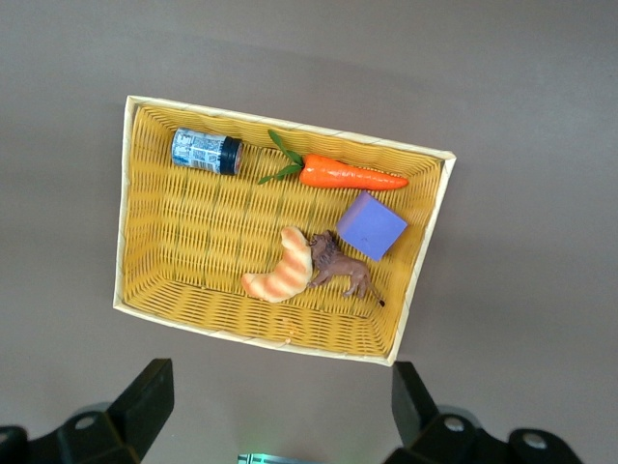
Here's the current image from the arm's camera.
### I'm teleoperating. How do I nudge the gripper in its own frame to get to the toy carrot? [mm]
right: 26 mm / up: 101 mm / forward: 321 mm

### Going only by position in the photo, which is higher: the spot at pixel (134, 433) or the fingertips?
the fingertips

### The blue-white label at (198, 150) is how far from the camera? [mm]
about 450 mm

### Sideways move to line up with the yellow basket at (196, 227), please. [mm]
left: 148 mm

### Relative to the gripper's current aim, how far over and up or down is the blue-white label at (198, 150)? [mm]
left: 123 mm / up: 126 mm

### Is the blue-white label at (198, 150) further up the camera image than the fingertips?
yes

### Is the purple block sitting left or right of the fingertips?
right

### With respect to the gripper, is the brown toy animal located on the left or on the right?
right

